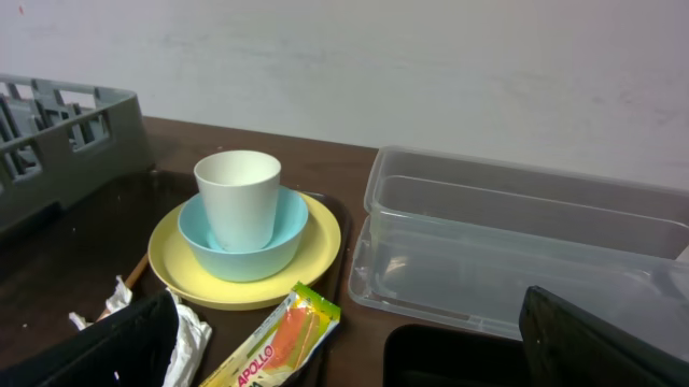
Which horizontal and vertical shift centers the end effector on the snack wrapper?
A) right 0.048m and down 0.135m
B) right 0.048m and up 0.135m
C) left 0.048m and down 0.135m
D) left 0.048m and up 0.135m

C

Would you say the round yellow plate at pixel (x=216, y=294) is less than 0.2m from the gripper's fingertips?
A) Yes
B) No

B

how far ahead along the gripper direction is the small white cup
A) 0.248m
B) 0.174m

A

From the wrist camera view, is the light blue dish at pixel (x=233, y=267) on the gripper's left side?
A) Yes
B) No

A

